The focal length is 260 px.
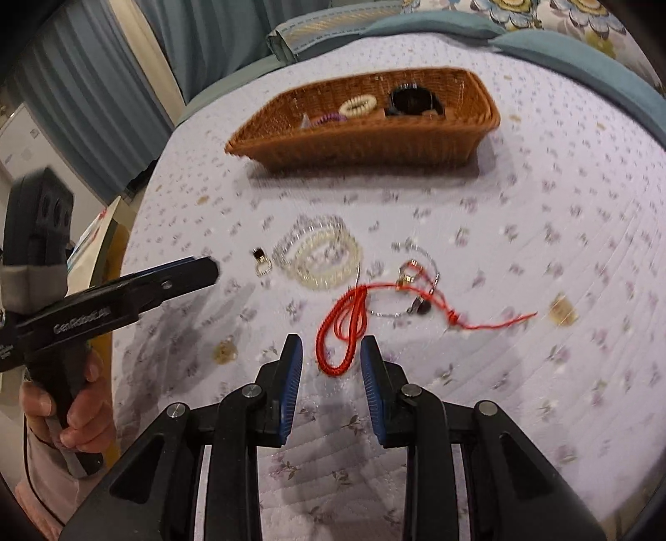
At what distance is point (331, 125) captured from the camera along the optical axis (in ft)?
0.63

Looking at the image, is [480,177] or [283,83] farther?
[283,83]

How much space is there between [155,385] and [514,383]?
0.850ft

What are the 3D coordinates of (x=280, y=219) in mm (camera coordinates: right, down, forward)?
(-47, -54, 231)

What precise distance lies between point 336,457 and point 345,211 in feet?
0.60

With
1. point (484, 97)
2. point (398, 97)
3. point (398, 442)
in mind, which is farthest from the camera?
point (398, 97)

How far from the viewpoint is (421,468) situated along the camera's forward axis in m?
0.05

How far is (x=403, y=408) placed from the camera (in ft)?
0.24

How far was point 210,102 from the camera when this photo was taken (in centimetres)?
98.9

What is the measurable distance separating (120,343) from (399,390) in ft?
0.97

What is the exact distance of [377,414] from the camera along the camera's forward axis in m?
0.07

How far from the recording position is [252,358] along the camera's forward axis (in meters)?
0.16

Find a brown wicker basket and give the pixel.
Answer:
(375, 142)

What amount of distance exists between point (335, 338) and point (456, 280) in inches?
3.31

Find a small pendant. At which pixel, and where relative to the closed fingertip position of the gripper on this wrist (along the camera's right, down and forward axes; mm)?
[261, 259], offset (-60, -52, 79)

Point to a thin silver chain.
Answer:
(436, 276)

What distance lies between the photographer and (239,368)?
0.16m

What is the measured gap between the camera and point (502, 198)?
0.552ft

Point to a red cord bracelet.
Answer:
[346, 329]

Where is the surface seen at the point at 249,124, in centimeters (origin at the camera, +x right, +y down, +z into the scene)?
(-10.5, -19.6, 27.4)

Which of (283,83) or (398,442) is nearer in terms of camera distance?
(398,442)
